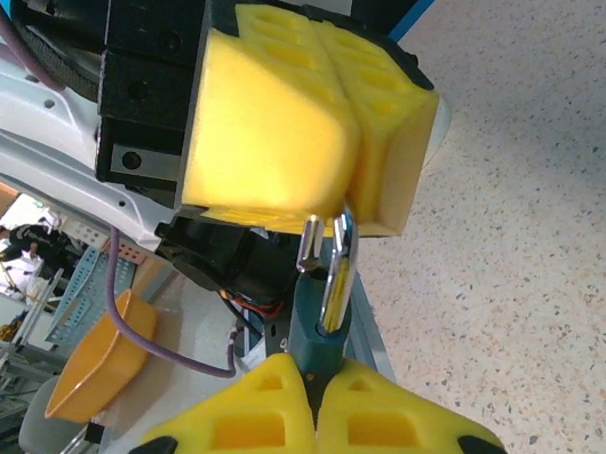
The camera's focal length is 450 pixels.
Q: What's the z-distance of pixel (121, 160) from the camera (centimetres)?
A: about 14.2 centimetres
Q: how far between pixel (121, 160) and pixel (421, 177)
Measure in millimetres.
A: about 307 millimetres
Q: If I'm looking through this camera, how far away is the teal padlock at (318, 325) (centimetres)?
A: about 8.5 centimetres
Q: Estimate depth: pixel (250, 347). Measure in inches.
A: about 19.3 inches
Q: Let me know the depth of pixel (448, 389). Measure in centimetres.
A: about 27.0 centimetres
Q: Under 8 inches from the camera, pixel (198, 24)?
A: yes
